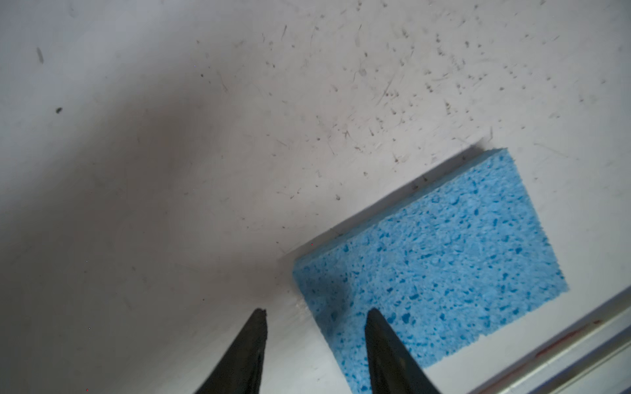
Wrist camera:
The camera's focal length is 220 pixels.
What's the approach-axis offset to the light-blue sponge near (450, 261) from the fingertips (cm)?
Roughly 2.2 cm
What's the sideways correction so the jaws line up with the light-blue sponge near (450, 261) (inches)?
Right: 2.7 in
